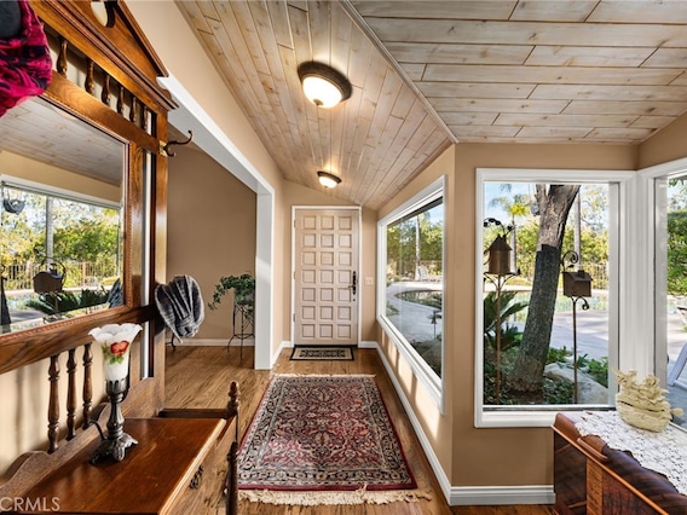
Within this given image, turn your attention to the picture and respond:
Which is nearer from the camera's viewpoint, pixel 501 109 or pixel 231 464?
pixel 231 464

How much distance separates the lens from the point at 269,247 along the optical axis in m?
4.02

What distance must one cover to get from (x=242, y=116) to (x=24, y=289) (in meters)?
2.26

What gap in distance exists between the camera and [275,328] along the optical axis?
4278mm

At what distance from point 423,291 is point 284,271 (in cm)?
256

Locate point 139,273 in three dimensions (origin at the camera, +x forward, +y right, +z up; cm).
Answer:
(124, -80, -6)

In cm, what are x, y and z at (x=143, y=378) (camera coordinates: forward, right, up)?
(124, -79, -48)

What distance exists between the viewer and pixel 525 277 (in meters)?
2.08

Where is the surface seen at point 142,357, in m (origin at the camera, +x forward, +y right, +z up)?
(1.26, -0.80, -0.40)

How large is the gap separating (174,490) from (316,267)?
4.20m

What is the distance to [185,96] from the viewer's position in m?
1.60

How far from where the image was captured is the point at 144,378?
1.25 metres

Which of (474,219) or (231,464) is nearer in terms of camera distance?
(231,464)

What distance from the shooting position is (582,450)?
4.74ft

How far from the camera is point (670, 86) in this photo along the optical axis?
1.46 m

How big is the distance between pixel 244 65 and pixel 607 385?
117 inches

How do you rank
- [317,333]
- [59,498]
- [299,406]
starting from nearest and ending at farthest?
[59,498] → [299,406] → [317,333]

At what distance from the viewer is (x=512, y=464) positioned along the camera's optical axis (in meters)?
1.90

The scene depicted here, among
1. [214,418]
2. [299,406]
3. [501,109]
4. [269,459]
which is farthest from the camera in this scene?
[299,406]

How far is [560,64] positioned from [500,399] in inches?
69.9

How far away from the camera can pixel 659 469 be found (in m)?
1.21

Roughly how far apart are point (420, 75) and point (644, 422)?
182 cm
